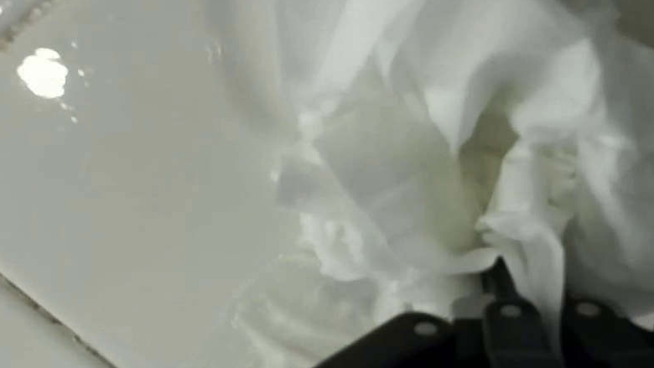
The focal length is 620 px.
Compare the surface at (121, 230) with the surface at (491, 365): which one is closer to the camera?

The surface at (491, 365).

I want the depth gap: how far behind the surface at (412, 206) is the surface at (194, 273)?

2.3 centimeters.

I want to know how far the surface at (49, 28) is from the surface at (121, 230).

4.8 centimeters.

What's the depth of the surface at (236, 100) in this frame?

14.7 centimeters.

